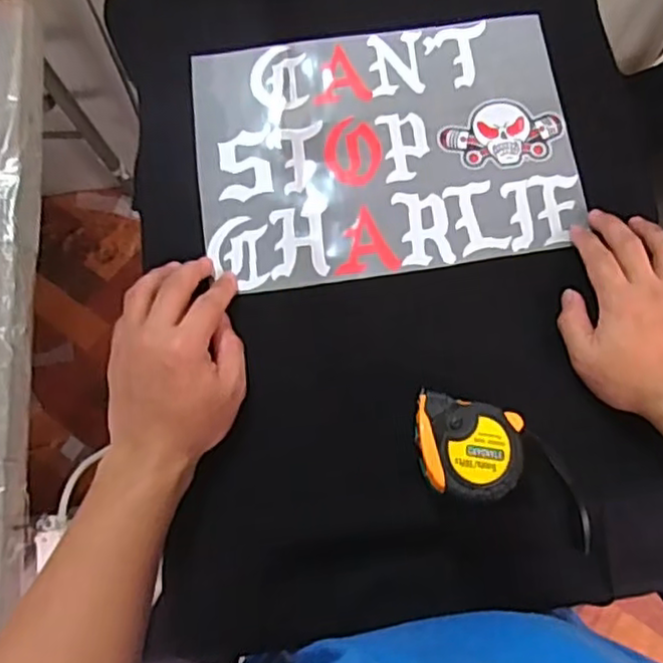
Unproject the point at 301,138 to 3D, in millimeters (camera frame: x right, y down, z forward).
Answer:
(-24, -161, 556)

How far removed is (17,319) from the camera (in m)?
0.69

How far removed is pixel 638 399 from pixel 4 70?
0.72 meters

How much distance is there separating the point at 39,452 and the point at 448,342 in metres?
1.08

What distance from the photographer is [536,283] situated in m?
0.50

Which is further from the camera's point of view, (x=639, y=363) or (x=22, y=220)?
(x=22, y=220)

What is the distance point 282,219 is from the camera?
538mm

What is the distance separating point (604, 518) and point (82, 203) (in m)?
1.35

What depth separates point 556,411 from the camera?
0.49 m

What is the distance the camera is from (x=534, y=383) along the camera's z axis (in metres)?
0.50

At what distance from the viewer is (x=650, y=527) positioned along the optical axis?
46.2 centimetres

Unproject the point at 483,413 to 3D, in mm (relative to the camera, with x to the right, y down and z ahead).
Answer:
(104, 55, 446)

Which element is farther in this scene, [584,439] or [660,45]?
[660,45]

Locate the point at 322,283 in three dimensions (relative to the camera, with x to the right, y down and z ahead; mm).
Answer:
(-6, -37, 520)

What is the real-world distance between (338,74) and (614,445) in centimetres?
37.9

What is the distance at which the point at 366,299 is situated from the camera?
1.693 ft

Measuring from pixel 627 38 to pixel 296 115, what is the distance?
87.3cm

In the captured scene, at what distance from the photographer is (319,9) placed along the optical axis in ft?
1.94

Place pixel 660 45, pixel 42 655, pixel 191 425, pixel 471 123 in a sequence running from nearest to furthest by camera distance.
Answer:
pixel 42 655
pixel 191 425
pixel 471 123
pixel 660 45

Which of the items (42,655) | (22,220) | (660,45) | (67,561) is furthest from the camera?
(660,45)

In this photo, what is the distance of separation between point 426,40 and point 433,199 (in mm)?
152

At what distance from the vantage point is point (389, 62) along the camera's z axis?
56.7 cm

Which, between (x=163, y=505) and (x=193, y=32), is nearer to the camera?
(x=163, y=505)
